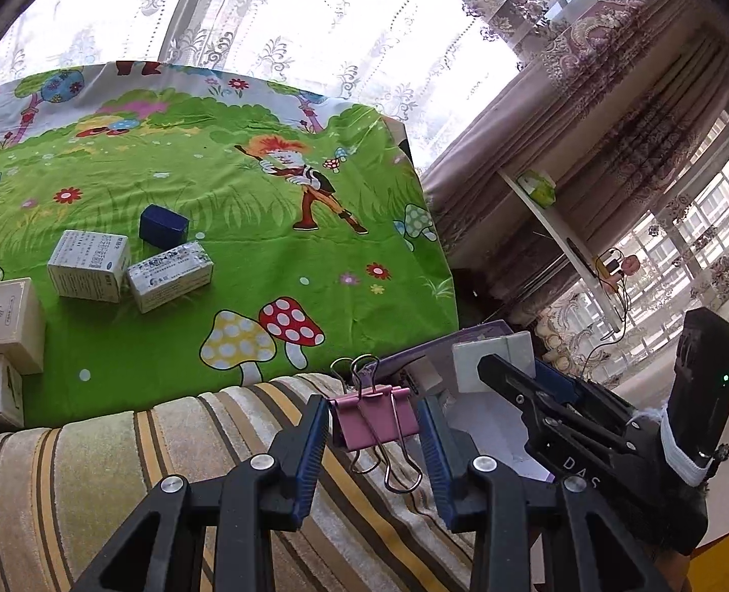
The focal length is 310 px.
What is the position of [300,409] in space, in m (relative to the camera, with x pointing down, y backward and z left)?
(0.069, -0.179, 0.040)

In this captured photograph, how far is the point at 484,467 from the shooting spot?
0.07 m

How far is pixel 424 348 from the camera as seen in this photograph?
1.146 feet

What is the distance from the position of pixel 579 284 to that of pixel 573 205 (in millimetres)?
442

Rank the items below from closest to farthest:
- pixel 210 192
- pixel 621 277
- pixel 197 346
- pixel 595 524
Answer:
pixel 595 524
pixel 197 346
pixel 210 192
pixel 621 277

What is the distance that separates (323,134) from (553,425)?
0.62 m

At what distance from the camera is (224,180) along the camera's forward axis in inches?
14.12

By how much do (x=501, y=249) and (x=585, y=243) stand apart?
0.50 m

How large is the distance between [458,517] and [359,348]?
24.3 cm

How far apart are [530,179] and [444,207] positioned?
0.34 meters

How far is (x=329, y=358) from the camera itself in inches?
10.99

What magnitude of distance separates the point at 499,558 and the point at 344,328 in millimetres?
272

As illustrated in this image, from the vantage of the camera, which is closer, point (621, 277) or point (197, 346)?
point (197, 346)

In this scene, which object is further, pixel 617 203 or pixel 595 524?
pixel 617 203

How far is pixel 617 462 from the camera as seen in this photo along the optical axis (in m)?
0.09

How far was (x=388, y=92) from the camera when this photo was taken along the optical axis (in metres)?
0.77

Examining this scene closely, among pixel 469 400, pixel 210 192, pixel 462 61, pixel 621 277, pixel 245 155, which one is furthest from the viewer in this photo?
pixel 621 277

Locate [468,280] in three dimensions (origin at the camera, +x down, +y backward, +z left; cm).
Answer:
(-9.9, -179.1, -61.9)

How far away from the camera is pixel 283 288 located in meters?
0.30

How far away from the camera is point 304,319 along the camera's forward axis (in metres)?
0.29

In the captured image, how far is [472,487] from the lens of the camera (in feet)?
0.23

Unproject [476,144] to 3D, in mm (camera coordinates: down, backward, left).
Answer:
(-500, -884, -358)

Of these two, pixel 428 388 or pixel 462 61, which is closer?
pixel 428 388
